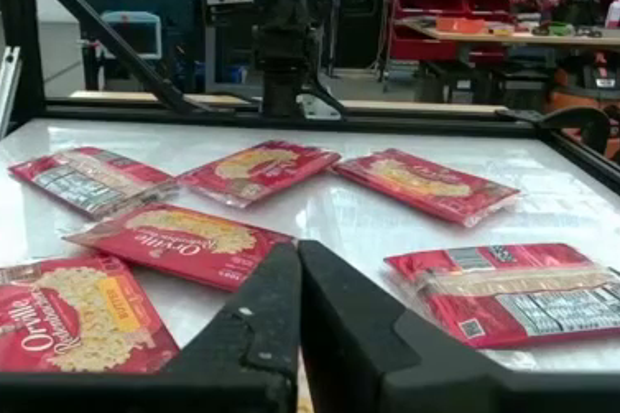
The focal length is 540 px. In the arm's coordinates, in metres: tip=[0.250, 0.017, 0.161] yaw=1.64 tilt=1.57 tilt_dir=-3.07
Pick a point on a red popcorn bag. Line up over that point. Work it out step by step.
Red popcorn bag: at (68, 316)
Where the gripper would land: below the image
Gap right in the image ≈ -0.116 m
Gap up in the image ≈ 0.181 m
Image right, in the arm's axes = (cos(yaw), sin(yaw)) = (cos(1.64), sin(1.64)) = (-0.069, 0.998)
Image up, in the arm's axes = (-sin(yaw), cos(yaw)) = (-0.998, -0.069)
Move = gap right × image right + gap up × image up = -0.116 × (-0.069, 0.998) + 0.181 × (-0.998, -0.069) = (-0.173, -0.128) m
Goal = tip + move = (0.250, 0.017) + (-0.173, -0.128) = (0.077, -0.111) m
Length of the move = √((-0.173)² + (-0.128)²) = 0.215 m
Already lined up (within 0.02 m)? 0.215 ≥ 0.02, so no
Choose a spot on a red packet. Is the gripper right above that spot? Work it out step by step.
Red packet: at (208, 249)
Where the gripper would land: below the image
Gap right in the image ≈ -0.034 m
Gap up in the image ≈ 0.265 m
Image right, in the arm's axes = (cos(yaw), sin(yaw)) = (cos(1.64), sin(1.64)) = (-0.069, 0.998)
Image up, in the arm's axes = (-sin(yaw), cos(yaw)) = (-0.998, -0.069)
Move = gap right × image right + gap up × image up = -0.034 × (-0.069, 0.998) + 0.265 × (-0.998, -0.069) = (-0.262, -0.052) m
Goal = tip + move = (0.250, 0.017) + (-0.262, -0.052) = (-0.012, -0.035) m
Length of the move = √((-0.262)² + (-0.052)²) = 0.267 m
Lined up (within 0.02 m)? 0.267 ≥ 0.02, so no
